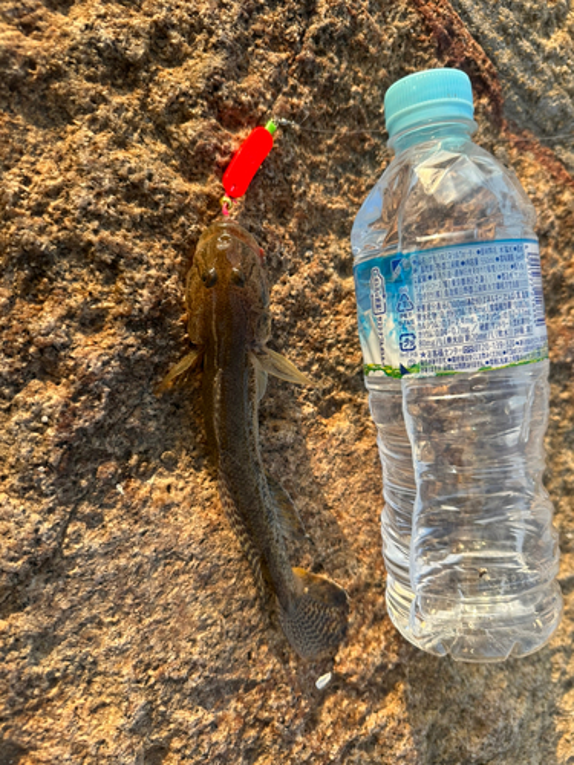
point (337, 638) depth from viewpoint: 0.217 meters.
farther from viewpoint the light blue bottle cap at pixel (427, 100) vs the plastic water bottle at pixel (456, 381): The plastic water bottle.
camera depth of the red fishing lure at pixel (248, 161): 0.198 meters.
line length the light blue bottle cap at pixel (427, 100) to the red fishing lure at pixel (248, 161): 0.062 meters.
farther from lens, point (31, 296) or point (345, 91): Point (345, 91).
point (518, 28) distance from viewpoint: 0.246 meters.
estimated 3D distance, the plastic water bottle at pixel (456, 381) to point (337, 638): 0.105 meters.
